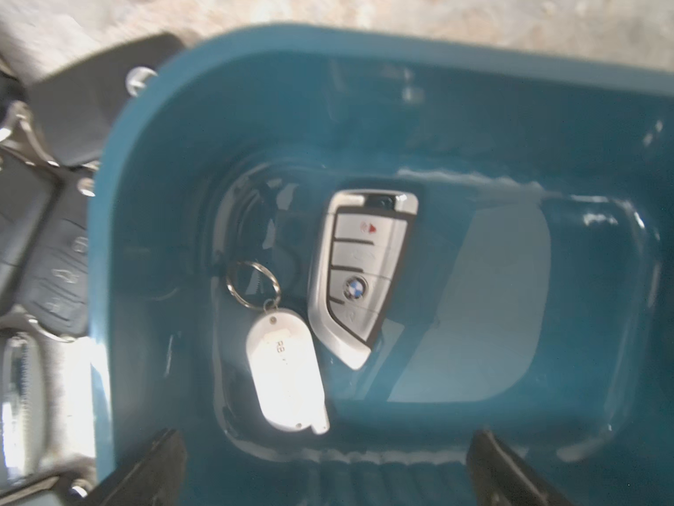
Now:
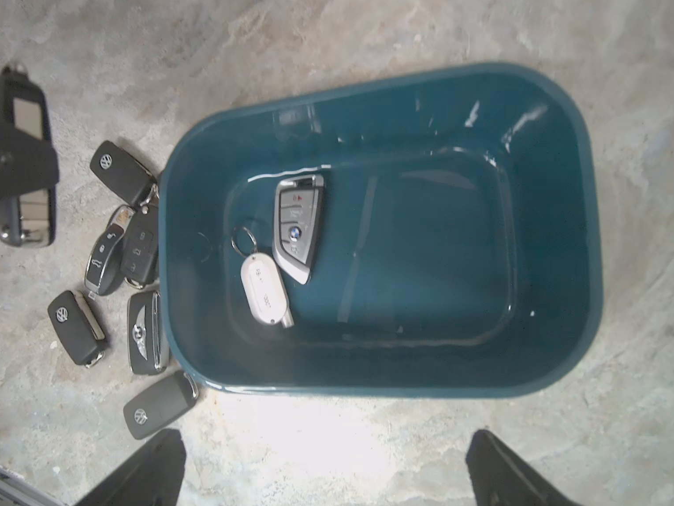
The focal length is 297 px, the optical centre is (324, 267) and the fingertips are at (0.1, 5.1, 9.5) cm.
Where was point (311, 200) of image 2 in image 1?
[391, 237]
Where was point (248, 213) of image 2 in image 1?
[266, 233]
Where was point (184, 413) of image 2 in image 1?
out of view
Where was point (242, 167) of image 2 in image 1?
[268, 143]
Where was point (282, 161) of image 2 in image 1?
[339, 148]
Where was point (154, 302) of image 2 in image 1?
[11, 356]
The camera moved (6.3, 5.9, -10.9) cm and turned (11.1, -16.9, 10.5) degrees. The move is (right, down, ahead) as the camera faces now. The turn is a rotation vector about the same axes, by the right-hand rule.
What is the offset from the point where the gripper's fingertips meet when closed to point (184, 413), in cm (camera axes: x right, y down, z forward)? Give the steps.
Same point in image 1: out of view, so can't triangulate
Depth ~ 25.2 cm
Right of the camera ~ -11.9 cm
Down from the camera ~ 11.5 cm
From the fingertips = (right, down, depth) - fingertips = (-11.9, 11.5, 25.2) - (0.1, 5.1, 9.5) = (-12.0, 6.4, 15.7) cm
Between the fingers? no
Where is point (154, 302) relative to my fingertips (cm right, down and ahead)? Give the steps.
Same point in image 1: (11, 356)
Lens distortion: small
Without the rotation = (11, 356) rotated by (-11.1, 16.9, -10.5) degrees = (160, 439)
Parallax in y = 439 - 302 = 137 px
Pixels from centre = 439 - 267 = 172 px
Depth = (focal length * move down - pixels from centre * move ahead) / parallax = (297 * 5.9 - 172 * (-10.9)) / 137 = (1752.3 - (-1874.8)) / 137 = 3627.1 / 137 = 26.5 cm
Right of the camera ~ -15.2 cm
Down from the camera ~ 2.9 cm
From the fingertips = (right, down, depth) - fingertips = (-15.2, 2.9, 26.5) - (0.1, 5.1, 9.5) = (-15.3, -2.2, 17.0) cm
Between the fingers? no
